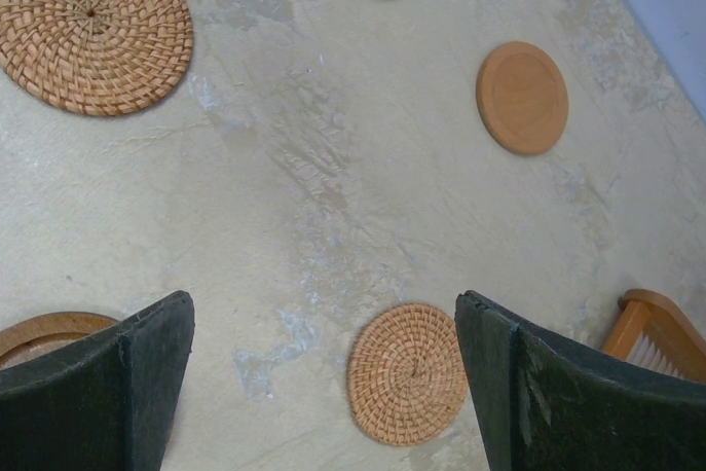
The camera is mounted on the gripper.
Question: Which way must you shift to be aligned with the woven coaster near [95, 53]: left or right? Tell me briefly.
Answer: From what I can see, left.

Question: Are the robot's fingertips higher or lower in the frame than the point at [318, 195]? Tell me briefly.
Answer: The robot's fingertips are lower in the frame.

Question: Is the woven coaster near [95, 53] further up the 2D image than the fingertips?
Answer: Yes.

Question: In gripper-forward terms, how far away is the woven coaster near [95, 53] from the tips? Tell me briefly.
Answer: 15.8 centimeters forward.

